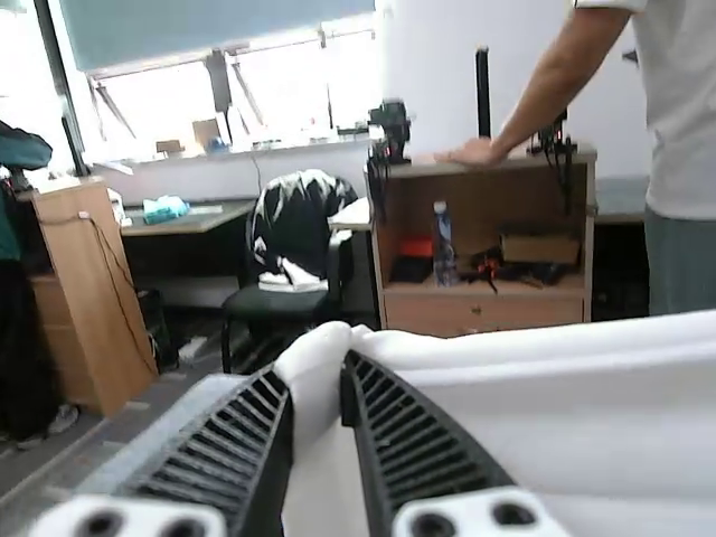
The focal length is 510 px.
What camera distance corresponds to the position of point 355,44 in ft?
7.369

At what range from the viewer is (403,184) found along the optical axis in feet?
4.969

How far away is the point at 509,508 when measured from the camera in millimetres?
73

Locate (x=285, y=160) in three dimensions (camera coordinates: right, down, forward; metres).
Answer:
(-0.282, -0.485, 2.389)

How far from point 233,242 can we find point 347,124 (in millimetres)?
765

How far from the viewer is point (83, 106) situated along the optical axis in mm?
2649

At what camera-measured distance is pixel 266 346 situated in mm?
2340

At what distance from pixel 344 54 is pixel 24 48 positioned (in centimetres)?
149.8

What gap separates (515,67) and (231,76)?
1300 mm

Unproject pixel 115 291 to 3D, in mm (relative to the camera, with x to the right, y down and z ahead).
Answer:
(-924, 111, 2051)

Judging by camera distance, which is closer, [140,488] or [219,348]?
[140,488]

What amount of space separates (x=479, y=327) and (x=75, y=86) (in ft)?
7.867

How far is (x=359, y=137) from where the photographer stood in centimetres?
223.7

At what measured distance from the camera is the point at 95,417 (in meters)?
2.061

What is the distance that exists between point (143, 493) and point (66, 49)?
9.943 feet

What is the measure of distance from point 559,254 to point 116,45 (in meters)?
2.351

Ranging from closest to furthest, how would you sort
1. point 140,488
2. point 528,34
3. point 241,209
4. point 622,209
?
point 140,488
point 622,209
point 528,34
point 241,209

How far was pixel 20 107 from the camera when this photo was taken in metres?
2.350

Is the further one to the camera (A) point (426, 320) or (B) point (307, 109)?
(B) point (307, 109)

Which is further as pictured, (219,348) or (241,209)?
(219,348)

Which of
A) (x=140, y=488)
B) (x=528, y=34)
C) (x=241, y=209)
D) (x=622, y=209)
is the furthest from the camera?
(x=241, y=209)

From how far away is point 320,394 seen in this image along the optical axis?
12.3cm

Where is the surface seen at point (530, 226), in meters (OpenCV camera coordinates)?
(0.523, -0.105, 1.440)
